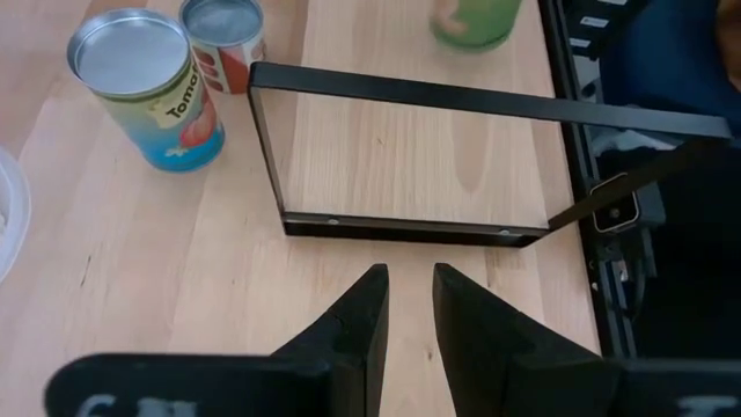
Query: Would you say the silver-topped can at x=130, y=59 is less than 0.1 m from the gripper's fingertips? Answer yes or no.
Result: no
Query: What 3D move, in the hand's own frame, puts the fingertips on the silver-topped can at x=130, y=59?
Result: 0.160 m left, 0.066 m up, 0.148 m forward
